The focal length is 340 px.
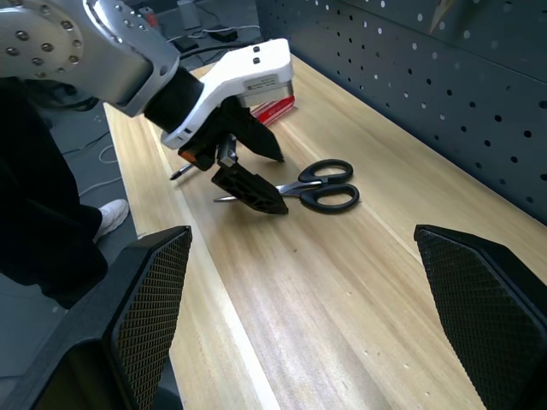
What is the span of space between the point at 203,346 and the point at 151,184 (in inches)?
7.38

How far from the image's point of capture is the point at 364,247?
0.858ft

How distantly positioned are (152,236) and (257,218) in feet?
0.685

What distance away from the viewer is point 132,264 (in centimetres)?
7.3

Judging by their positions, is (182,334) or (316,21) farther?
(316,21)

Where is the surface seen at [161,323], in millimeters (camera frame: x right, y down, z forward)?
(-25, 27, 77)

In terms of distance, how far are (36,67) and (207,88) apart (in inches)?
4.10

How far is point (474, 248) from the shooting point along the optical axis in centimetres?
7.6

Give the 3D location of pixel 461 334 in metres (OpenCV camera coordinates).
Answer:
(0.047, 0.031, 0.080)

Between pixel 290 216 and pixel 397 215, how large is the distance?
9.0 cm

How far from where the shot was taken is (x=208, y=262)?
0.898 ft

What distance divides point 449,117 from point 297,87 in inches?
8.15

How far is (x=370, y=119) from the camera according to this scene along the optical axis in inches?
14.41

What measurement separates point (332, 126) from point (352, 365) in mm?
248

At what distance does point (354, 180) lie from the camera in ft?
1.018

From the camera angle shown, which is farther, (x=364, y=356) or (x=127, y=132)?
(x=127, y=132)

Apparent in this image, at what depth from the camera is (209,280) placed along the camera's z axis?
262 millimetres

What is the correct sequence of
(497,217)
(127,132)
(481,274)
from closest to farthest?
1. (481,274)
2. (497,217)
3. (127,132)

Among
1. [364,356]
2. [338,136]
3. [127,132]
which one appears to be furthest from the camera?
[127,132]

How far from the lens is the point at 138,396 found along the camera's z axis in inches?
2.55

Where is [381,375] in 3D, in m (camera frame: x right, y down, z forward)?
(0.067, 0.102, 0.199)

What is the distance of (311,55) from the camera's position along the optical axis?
0.460 meters
